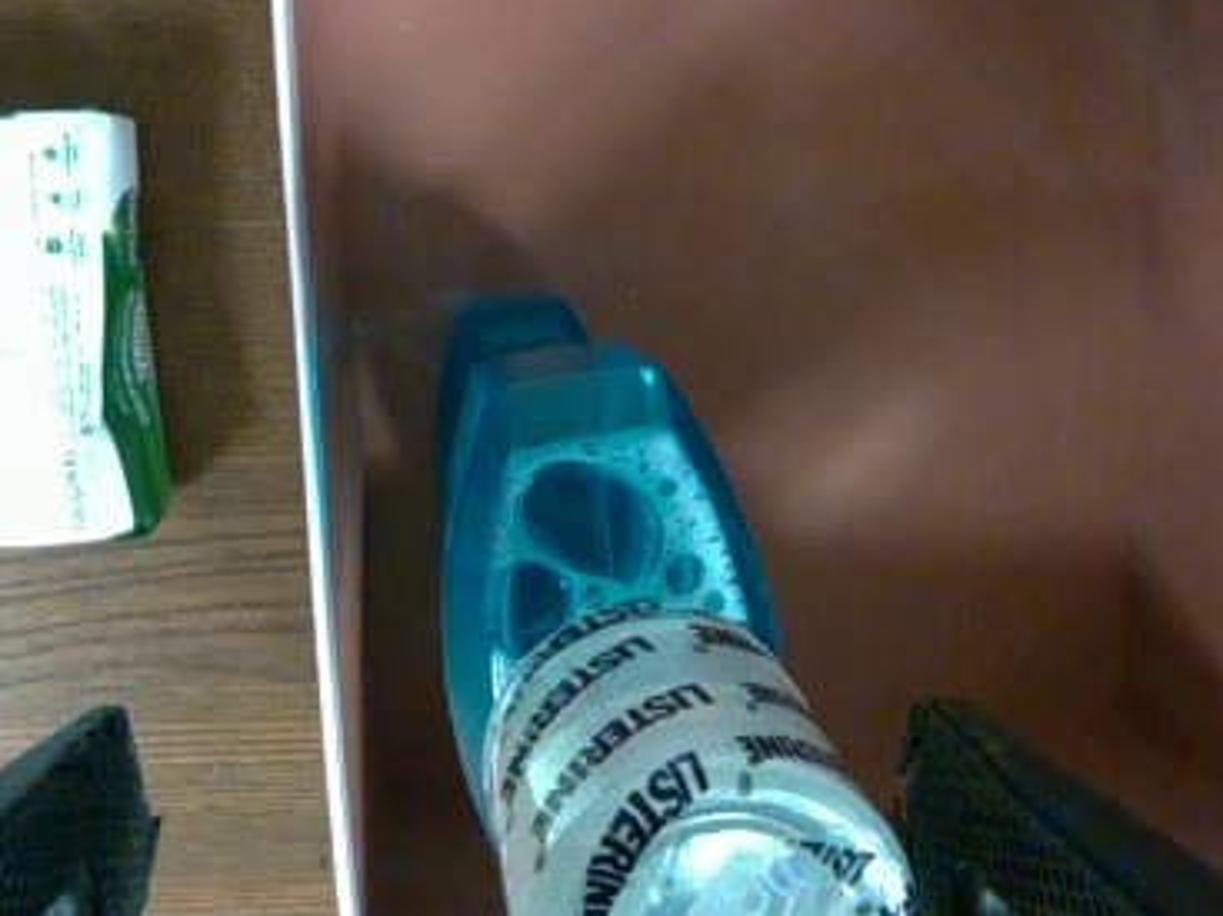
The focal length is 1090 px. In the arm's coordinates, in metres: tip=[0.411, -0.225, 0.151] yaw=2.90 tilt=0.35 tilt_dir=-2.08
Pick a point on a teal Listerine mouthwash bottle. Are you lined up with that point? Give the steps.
Teal Listerine mouthwash bottle: at (701, 857)
Going straight down, the gripper lands at: (524, 761)
Offset right in the picture ~ 0.011 m
Offset up in the picture ~ 0.002 m
Picture right, in the arm's axes = (cos(yaw), sin(yaw)) = (cos(2.90), sin(2.90)) = (-0.971, 0.239)
Picture up, in the arm's axes = (-sin(yaw), cos(yaw)) = (-0.239, -0.971)
Move = offset right * picture right + offset up * picture up = 0.011 * (-0.971, 0.239) + 0.002 * (-0.239, -0.971) = (-0.011, 0.001) m
New position = tip + move = (0.411, -0.225) + (-0.011, 0.001) = (0.400, -0.224) m
Distance to move = sqrt((-0.011)**2 + 0.001**2) = 0.011 m
Lined up (within 0.02 m)? 0.011 < 0.02, so yes
